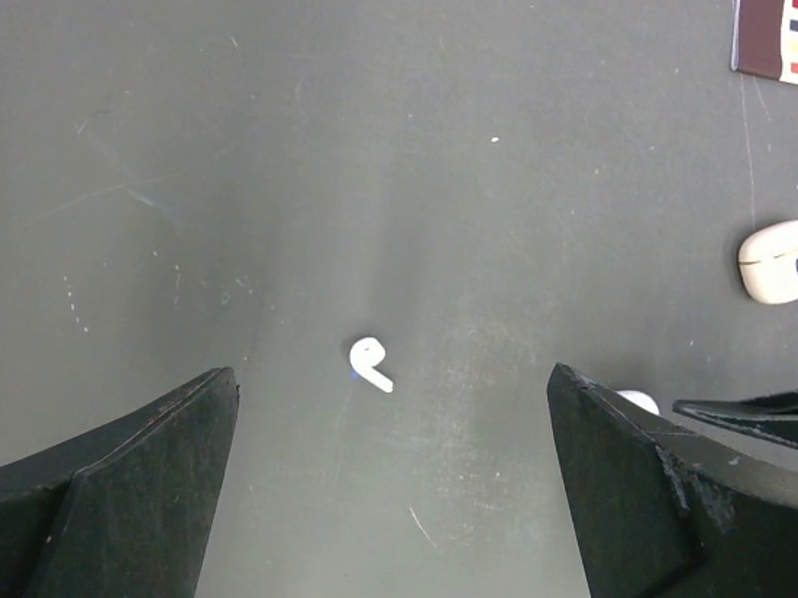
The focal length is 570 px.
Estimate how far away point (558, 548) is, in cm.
32.2
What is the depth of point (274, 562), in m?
0.29
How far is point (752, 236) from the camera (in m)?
0.33
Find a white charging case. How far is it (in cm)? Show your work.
Pixel: (787, 258)
Edges: (775, 225), (796, 298)
Span in pixels = sqrt((796 - 775)**2 + (298 - 225)**2) = 76 px
Actual span ~ 4.5 cm
Distance = focal length * actual span / span in pixels = 570 * 4.5 / 76 = 33.8 cm
